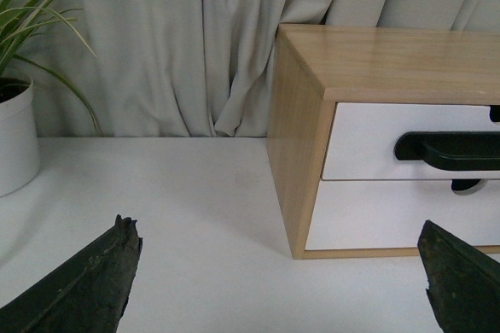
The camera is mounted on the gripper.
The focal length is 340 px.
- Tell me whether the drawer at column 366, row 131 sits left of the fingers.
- no
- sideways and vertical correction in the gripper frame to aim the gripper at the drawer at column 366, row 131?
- right: 9.8 cm, down: 5.4 cm
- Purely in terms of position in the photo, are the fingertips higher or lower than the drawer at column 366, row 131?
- lower
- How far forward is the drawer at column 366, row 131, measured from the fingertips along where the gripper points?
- around 19.5 cm
